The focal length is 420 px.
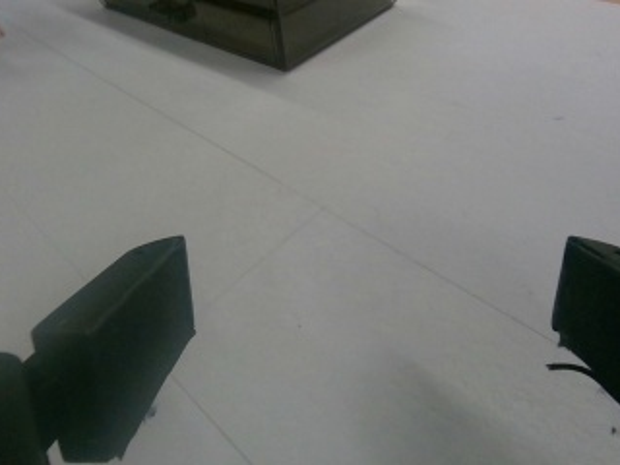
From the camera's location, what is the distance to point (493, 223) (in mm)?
176

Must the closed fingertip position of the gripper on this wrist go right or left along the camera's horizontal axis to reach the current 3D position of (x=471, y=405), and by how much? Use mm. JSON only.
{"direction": "right", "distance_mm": 35}

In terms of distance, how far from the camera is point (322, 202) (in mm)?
196

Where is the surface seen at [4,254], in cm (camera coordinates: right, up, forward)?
(-13.6, -1.0, 19.5)

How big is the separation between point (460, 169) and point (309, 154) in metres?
0.076

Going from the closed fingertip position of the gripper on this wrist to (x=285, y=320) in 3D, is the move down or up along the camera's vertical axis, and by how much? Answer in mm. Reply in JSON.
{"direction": "down", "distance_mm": 26}

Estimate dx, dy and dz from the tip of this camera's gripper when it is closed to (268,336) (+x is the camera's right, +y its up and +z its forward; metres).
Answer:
(-0.030, -0.031, 0.042)

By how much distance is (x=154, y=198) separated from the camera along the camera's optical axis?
20.9 cm

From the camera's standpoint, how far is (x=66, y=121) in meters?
0.264

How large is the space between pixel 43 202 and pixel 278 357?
0.151 m

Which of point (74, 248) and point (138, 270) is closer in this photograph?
point (138, 270)

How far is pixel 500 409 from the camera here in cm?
12.7

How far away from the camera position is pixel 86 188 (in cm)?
21.9

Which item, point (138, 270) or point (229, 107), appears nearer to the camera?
point (138, 270)

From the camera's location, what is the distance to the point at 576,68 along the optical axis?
0.248 m

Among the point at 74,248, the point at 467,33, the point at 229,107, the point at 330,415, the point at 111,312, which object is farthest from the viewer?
the point at 467,33

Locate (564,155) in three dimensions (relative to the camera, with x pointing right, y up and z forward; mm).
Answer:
(126, 38, 199)

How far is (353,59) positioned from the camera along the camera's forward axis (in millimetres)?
282

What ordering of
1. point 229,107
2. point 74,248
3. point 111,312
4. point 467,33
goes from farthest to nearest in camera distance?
point 467,33, point 229,107, point 74,248, point 111,312

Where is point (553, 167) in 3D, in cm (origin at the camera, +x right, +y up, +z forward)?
(11.7, 3.1, 19.5)

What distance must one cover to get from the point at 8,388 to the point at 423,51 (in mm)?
291

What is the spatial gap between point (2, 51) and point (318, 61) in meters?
0.255

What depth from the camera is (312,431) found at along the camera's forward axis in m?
0.130

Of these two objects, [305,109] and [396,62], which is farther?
[396,62]

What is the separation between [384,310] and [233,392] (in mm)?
60

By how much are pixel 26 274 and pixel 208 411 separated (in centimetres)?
10.8

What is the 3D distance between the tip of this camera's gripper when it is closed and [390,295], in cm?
5.3
